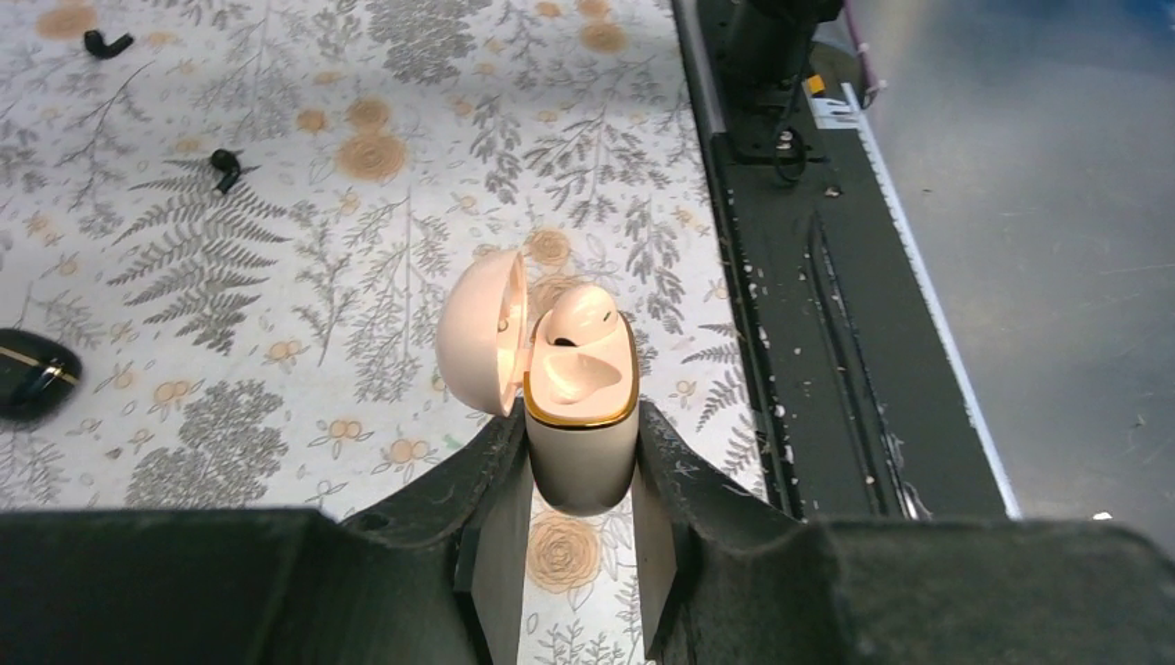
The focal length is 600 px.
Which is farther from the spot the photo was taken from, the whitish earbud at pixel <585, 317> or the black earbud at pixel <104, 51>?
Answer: The black earbud.
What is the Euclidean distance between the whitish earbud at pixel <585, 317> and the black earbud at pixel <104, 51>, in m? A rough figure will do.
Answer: 0.50 m.
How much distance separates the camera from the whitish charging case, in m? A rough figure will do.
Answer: 0.12 m.
